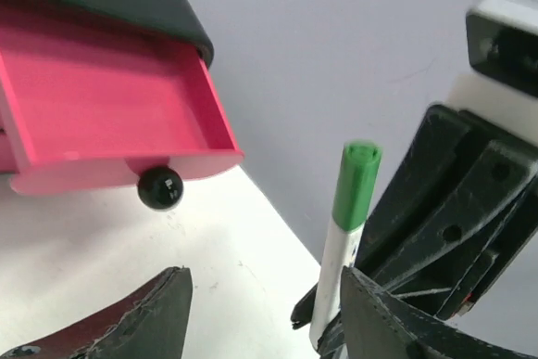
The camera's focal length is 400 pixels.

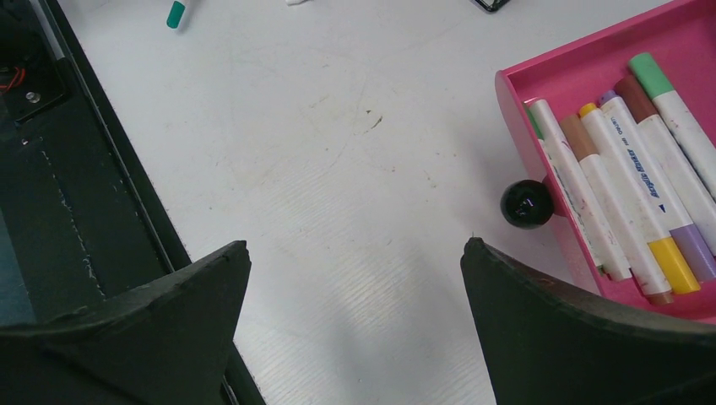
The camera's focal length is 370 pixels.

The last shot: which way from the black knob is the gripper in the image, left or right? left
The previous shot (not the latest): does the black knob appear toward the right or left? left
